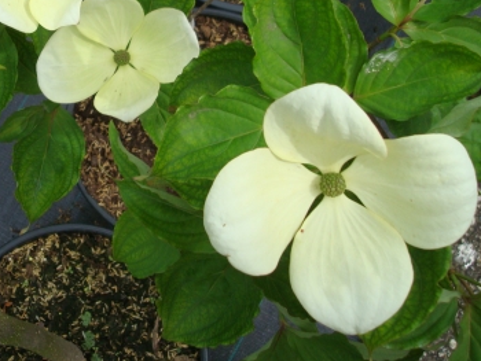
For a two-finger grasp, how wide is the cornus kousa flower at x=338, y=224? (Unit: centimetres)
~11.5 centimetres

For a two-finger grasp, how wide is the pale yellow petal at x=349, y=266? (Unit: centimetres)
~5.3 centimetres

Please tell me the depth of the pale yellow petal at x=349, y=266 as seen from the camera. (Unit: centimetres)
~45.8 centimetres

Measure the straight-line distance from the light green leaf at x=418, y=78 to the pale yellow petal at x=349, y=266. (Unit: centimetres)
~9.5 centimetres

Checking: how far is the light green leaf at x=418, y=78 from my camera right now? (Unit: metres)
~0.486 metres

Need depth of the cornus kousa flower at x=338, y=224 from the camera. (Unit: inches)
~18.5 inches

